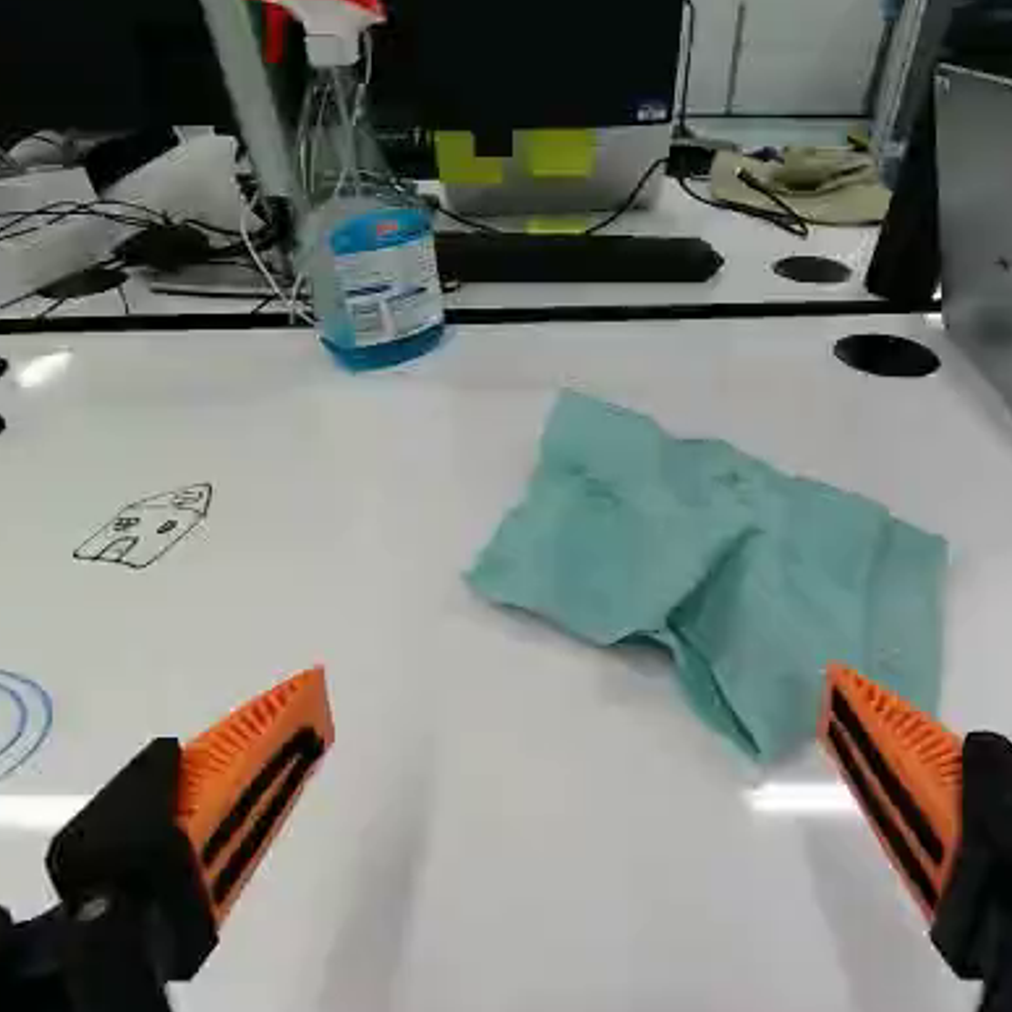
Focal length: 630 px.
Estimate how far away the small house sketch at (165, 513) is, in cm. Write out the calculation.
Actual size: about 7.7 cm
Edges: (102, 564), (202, 484)
Size in the image = sqrt((202 - 102)^2 + (564 - 484)^2) = 128 px
Distance from the camera = focal length * actual size / size in the image = 630 * 7.7 / 128 = 37.9 cm
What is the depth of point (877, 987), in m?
0.200
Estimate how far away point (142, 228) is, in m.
0.739
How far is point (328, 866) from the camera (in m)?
0.230
